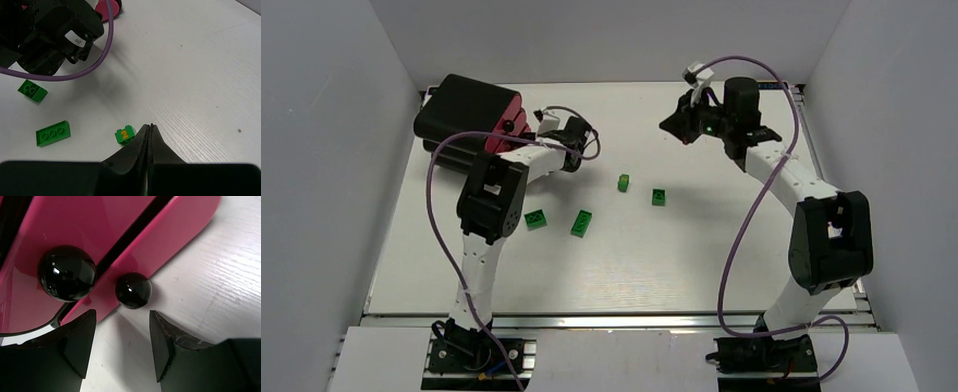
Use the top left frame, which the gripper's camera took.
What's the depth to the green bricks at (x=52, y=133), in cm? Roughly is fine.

37cm

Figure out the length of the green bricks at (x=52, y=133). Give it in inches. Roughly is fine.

3in

